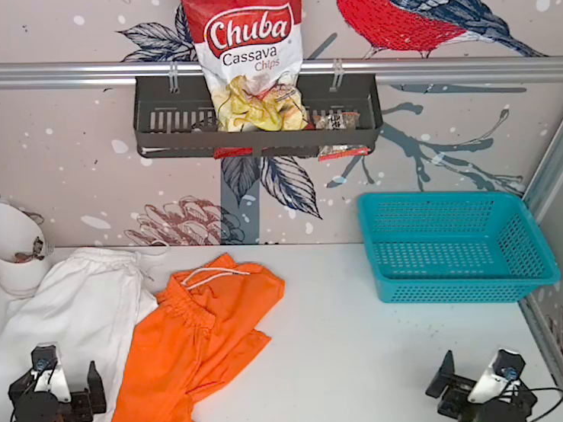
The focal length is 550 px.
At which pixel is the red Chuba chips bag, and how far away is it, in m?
(246, 33), 0.810 m
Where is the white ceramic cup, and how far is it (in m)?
(14, 246), 1.165 m
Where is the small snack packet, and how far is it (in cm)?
(325, 119), 92.4 cm
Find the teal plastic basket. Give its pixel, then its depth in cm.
(423, 247), 123.5 cm
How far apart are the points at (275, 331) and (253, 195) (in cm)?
31.2
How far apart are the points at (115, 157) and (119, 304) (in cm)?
30.4
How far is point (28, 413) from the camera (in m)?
0.720
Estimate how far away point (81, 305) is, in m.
1.053
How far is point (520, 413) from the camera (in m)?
0.691
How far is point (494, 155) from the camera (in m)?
1.117
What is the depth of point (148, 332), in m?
1.021
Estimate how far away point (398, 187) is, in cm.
120.0
